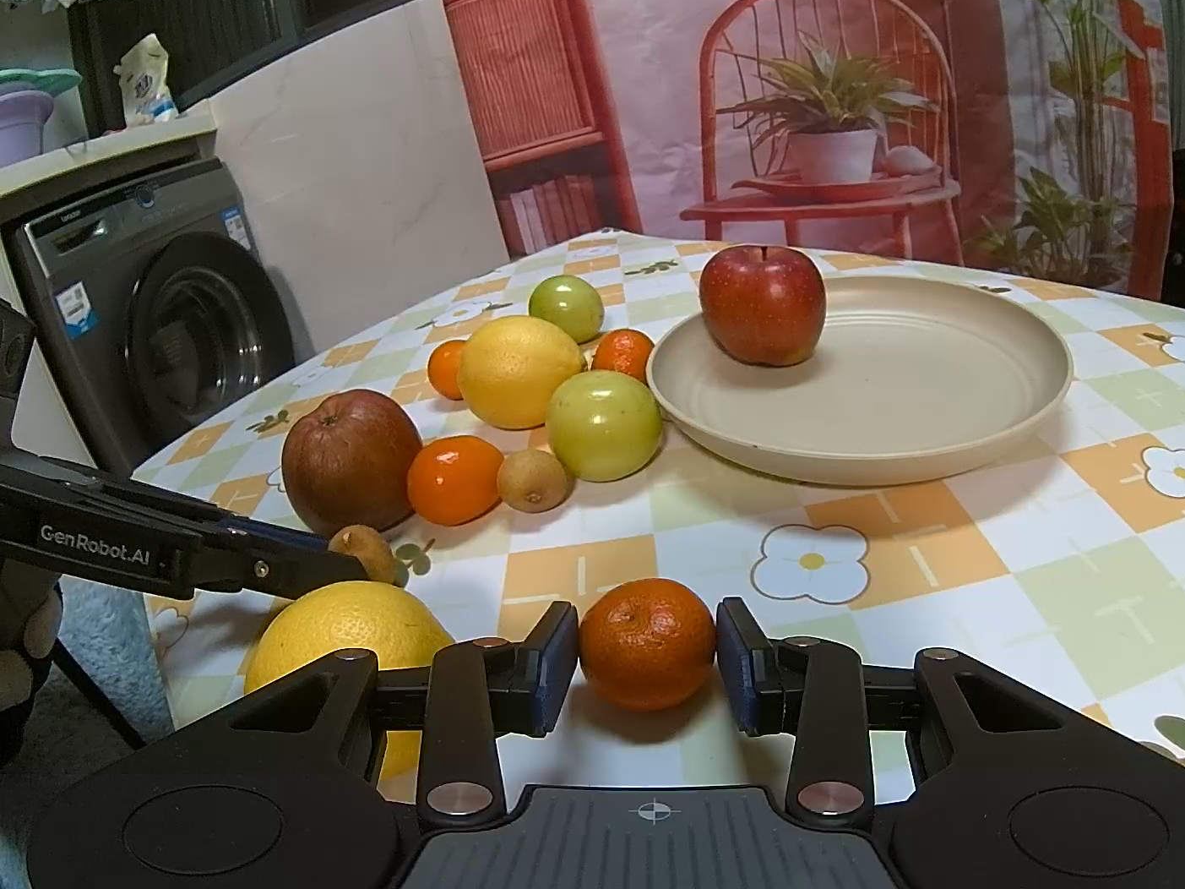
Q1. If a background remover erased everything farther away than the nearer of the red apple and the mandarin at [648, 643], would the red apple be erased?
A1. Yes.

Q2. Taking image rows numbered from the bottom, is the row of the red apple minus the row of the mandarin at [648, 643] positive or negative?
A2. Positive.

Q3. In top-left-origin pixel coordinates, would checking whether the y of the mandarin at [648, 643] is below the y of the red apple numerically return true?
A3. No.

